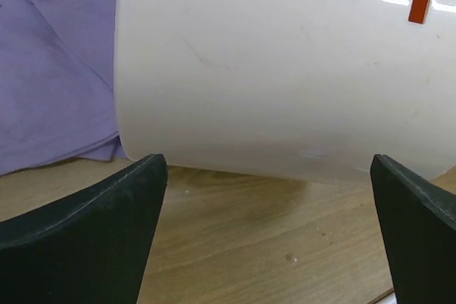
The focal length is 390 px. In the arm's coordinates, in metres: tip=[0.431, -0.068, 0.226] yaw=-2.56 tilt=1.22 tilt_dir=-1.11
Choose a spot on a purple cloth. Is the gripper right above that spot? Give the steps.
Purple cloth: pixel (38, 8)
Spot straight below the gripper: (205, 210)
Offset right in the picture ≈ -0.141 m
Offset up in the picture ≈ 0.142 m
Picture right, in the arm's axes = (cos(yaw), sin(yaw)) = (cos(-2.56), sin(-2.56)) = (-0.836, -0.549)
Picture up, in the arm's axes = (-sin(yaw), cos(yaw)) = (0.549, -0.836)
Move = offset right × picture right + offset up × picture up = -0.141 × (-0.836, -0.549) + 0.142 × (0.549, -0.836) = (0.196, -0.041) m
Target = tip + move = (0.431, -0.068) + (0.196, -0.041) = (0.627, -0.109) m
Length of the move = √(0.196² + (-0.041)²) = 0.200 m
Lined up (within 0.02 m)? 0.200 ≥ 0.02, so no
